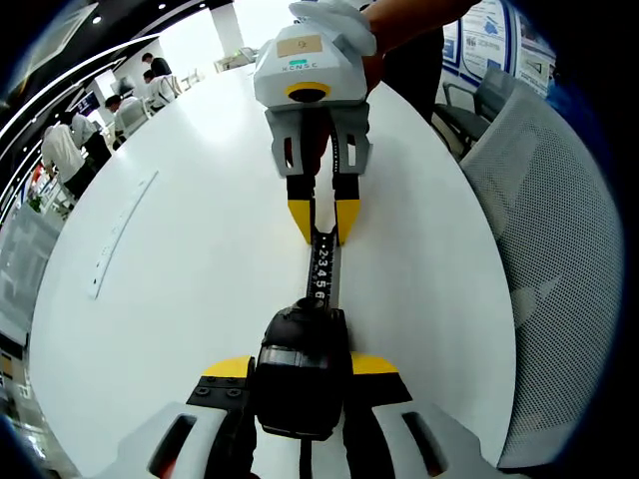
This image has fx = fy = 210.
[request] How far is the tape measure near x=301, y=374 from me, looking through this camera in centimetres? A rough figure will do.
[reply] 8 centimetres
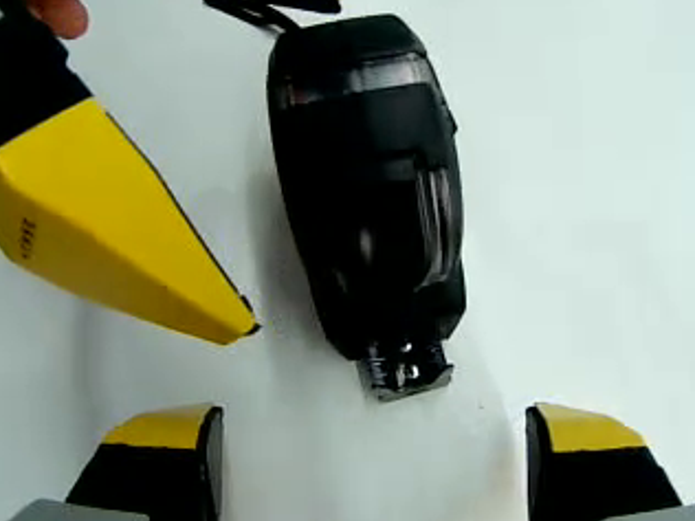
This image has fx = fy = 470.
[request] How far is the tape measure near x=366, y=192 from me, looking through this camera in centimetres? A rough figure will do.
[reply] 11 centimetres
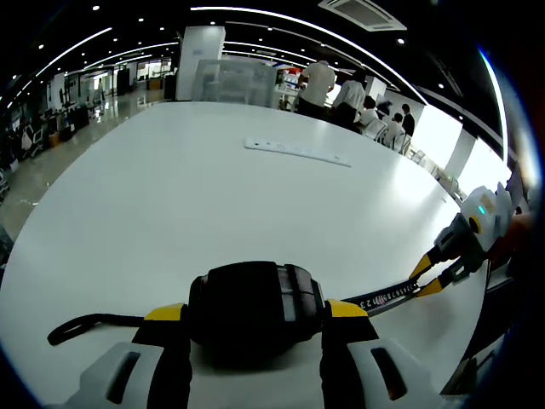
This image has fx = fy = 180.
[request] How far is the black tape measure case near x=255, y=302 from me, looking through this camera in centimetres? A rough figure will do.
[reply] 7 centimetres
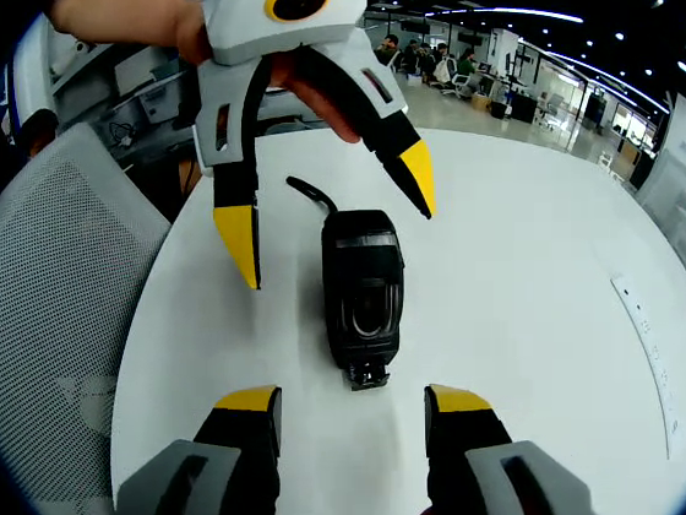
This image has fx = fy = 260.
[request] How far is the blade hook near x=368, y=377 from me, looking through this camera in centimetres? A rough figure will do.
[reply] 15 centimetres
